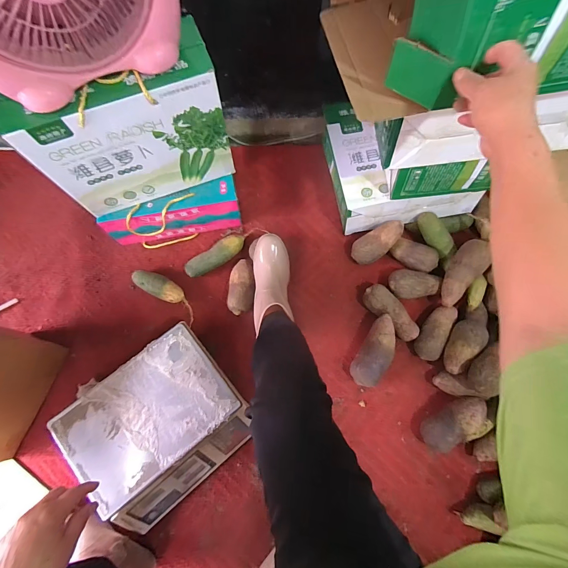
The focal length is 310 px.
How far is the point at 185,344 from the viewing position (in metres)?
0.701

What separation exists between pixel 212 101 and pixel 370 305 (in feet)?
1.860

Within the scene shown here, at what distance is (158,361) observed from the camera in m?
0.685

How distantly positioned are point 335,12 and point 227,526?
1072mm

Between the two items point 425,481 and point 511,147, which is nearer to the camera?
point 511,147

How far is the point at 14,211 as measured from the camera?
90.0 centimetres

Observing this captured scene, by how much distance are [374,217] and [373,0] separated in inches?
16.88

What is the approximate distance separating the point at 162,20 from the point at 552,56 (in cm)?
53.0

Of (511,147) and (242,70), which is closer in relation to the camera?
(511,147)

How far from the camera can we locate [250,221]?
89.2 centimetres

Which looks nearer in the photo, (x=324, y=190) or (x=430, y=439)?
(x=430, y=439)

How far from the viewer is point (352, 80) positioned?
0.475 metres

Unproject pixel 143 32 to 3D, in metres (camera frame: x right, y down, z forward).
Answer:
(-0.215, -0.385, 0.474)

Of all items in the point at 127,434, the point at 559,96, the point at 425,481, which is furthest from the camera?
the point at 425,481

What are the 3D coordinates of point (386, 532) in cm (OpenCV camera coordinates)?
(13.3, 32.1, 40.1)

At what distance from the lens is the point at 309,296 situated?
2.762 ft

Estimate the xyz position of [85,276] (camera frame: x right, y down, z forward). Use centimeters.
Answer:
(-54.5, -2.1, 85.0)

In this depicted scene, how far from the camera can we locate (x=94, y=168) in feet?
2.016

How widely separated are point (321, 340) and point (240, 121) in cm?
69.3

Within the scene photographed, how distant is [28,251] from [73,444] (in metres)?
0.551

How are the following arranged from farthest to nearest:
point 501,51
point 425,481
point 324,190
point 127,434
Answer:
point 324,190 > point 425,481 > point 127,434 > point 501,51

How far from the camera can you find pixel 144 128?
22.68 inches

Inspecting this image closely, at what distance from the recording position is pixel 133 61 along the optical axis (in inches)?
19.97
